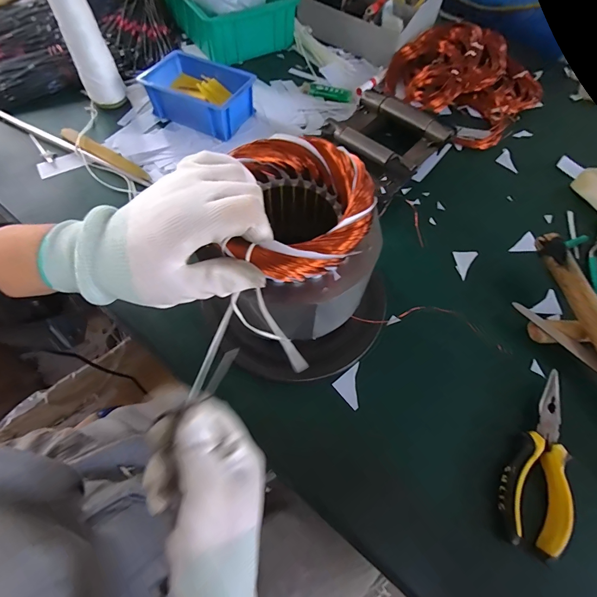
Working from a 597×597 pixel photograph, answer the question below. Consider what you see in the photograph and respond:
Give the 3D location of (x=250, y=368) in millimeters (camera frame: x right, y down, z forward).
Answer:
(-46, 68, 323)

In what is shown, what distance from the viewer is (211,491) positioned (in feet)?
0.700

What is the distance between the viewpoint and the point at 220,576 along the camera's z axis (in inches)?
7.83

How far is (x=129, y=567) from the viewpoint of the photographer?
32.4 cm

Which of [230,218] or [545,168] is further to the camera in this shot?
[545,168]

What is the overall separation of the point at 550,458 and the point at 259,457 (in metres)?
0.251

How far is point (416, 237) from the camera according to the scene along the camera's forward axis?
1.386ft

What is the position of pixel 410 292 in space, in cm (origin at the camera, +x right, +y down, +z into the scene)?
(12.9, -0.7, 38.8)

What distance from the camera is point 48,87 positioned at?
530mm

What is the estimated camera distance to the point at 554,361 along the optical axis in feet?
1.157

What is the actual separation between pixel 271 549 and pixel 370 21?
2.745ft

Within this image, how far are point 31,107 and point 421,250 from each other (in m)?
0.627

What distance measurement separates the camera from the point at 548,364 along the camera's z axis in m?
0.350

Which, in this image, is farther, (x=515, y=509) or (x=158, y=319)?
(x=158, y=319)

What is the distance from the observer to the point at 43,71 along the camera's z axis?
0.532 metres

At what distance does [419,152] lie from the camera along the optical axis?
1.526 feet

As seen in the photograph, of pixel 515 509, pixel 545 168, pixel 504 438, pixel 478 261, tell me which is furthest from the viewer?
pixel 545 168

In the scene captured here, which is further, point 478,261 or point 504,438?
point 478,261

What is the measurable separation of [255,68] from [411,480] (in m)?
0.688

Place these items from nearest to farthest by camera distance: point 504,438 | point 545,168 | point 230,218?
1. point 230,218
2. point 504,438
3. point 545,168

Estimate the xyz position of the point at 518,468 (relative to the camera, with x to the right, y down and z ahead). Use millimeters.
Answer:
(189, 146, 287)

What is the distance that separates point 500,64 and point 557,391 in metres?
0.535

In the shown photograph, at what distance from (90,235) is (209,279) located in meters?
0.085
